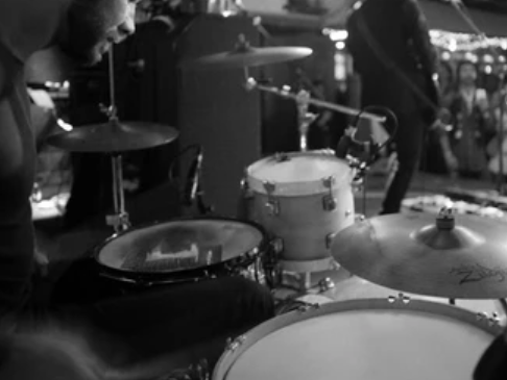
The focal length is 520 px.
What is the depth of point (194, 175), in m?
2.639
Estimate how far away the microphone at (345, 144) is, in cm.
308.8
